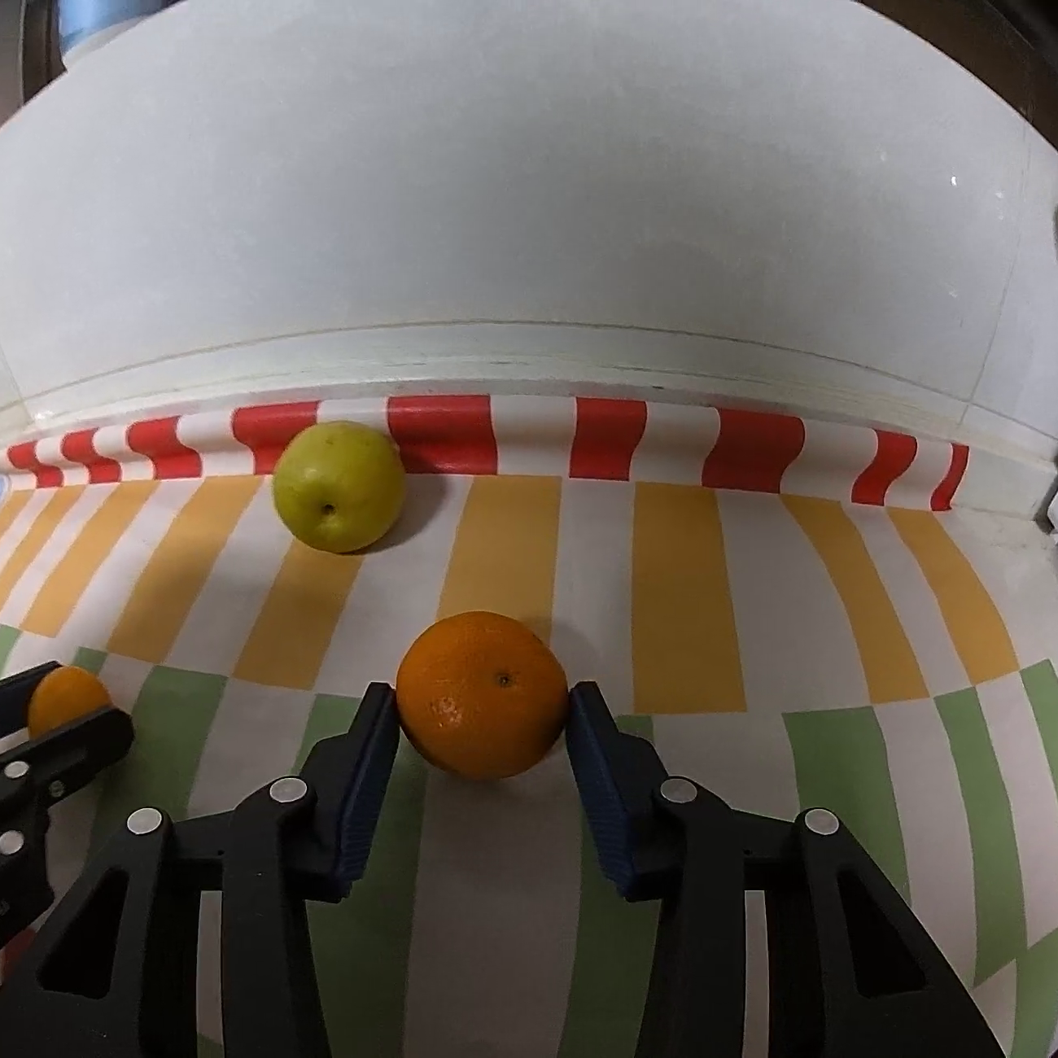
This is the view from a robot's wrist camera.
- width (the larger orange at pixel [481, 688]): 4.0 cm.
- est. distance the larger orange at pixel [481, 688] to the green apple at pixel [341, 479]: 9.1 cm.
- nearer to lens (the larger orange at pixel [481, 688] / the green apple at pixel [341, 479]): The larger orange.
